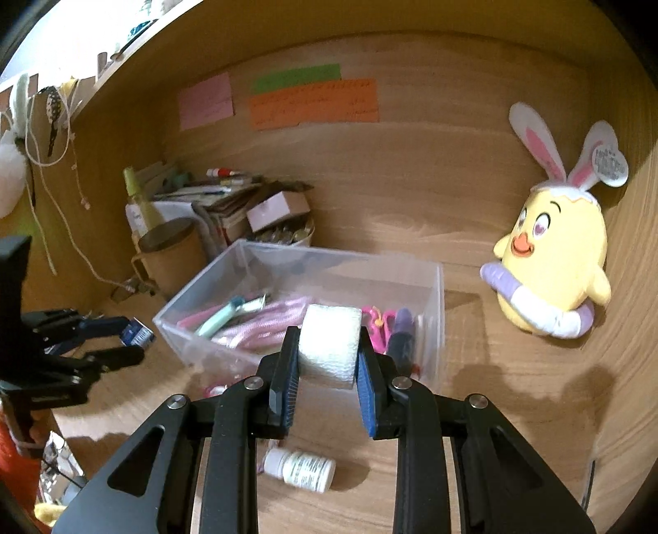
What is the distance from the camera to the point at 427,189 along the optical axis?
1.063 feet

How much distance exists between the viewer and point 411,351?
0.702 ft

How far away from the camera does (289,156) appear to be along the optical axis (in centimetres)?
37.0

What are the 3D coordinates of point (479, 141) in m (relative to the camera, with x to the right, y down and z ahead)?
(0.204, -0.173, 0.254)

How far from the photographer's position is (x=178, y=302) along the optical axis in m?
0.237

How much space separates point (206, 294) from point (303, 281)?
123 millimetres

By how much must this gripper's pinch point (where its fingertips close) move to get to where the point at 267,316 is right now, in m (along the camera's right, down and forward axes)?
(-0.058, 0.008, 0.125)

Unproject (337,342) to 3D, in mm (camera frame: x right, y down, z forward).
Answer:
(5, 28, 99)

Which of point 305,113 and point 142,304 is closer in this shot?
point 305,113

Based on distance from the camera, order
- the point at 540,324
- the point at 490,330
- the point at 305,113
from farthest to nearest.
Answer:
1. the point at 305,113
2. the point at 490,330
3. the point at 540,324

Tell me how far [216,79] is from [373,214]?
369mm

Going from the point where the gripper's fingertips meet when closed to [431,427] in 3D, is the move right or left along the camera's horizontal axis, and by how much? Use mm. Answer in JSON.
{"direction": "right", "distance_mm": 28}

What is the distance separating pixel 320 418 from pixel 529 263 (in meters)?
0.257

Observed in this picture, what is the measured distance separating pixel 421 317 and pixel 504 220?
0.201m

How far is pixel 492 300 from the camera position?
0.294 metres

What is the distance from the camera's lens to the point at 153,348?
0.914ft

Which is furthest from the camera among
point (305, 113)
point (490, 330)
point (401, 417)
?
point (305, 113)

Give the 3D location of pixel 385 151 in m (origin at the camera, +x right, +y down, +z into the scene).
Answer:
(0.086, -0.169, 0.316)

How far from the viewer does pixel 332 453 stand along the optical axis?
0.568 ft

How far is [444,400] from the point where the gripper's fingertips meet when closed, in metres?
0.071

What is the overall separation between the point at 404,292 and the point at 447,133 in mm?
217

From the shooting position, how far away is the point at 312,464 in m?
0.144

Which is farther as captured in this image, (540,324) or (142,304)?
(142,304)

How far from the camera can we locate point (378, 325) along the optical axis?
273mm

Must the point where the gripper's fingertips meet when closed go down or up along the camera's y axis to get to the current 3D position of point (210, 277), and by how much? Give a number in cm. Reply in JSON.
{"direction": "up", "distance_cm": 3.2}

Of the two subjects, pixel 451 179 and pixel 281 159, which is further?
pixel 281 159

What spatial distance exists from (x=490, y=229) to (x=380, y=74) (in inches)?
10.60
